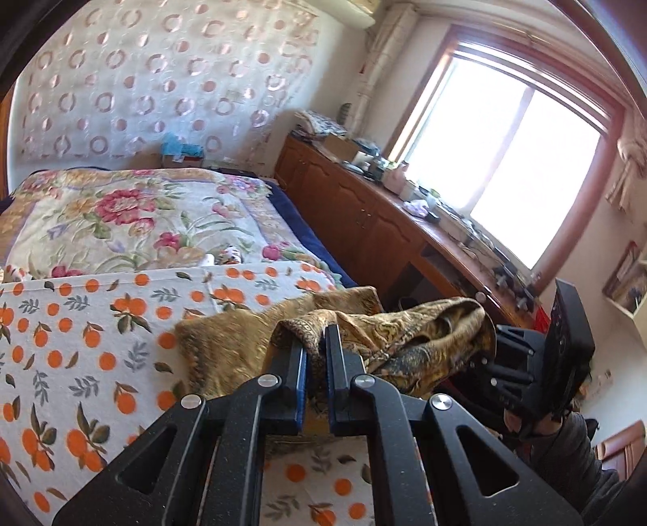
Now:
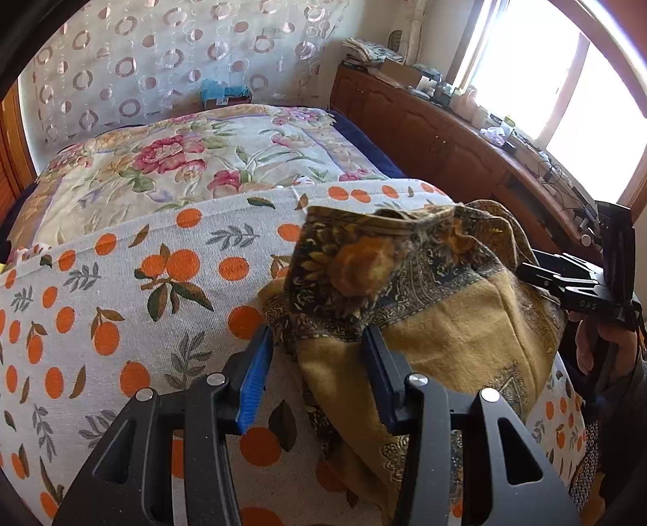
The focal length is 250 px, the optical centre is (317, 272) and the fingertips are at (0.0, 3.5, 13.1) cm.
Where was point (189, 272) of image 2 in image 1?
[140, 311]
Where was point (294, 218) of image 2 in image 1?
[201, 288]
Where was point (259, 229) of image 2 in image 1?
[180, 292]
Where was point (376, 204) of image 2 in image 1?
[257, 281]
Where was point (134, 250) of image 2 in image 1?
[110, 293]
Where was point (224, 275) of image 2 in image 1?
[158, 315]
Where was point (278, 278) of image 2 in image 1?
[186, 320]
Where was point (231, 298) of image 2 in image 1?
[161, 327]
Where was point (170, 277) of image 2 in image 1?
[130, 312]
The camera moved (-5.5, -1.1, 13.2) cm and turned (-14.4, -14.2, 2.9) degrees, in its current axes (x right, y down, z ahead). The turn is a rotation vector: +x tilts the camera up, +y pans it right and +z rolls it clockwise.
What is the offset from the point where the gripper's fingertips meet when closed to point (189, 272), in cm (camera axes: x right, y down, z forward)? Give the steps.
In image 1: (140, 311)
Lens distortion: too large to triangulate
Estimated depth ≈ 14.1 cm
Right of the camera ≈ -8.0 cm
Down from the camera ≈ 0.0 cm
Offset = (right, down, depth) − fingertips = (-8.0, 0.0, 14.1) − (0.0, 3.5, 13.1) = (-8.0, -3.5, 1.0) cm
Is that point where the fingertips would close? no
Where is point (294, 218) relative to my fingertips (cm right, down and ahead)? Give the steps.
In image 1: (201, 288)
Lens distortion: too large to triangulate
Estimated depth ≈ 19.0 cm
Right of the camera = (x − centre x) × depth ÷ focal length = (294 − 317) × 19.0 ÷ 250 = -1.7 cm
Down from the camera = (y − centre y) × depth ÷ focal length = (218 − 272) × 19.0 ÷ 250 = -4.1 cm
Offset = (right, down, depth) − fingertips = (-1.7, -4.1, 19.0) − (0.0, 3.5, 13.1) = (-1.7, -7.6, 5.9) cm
Is that point where the fingertips would close? no
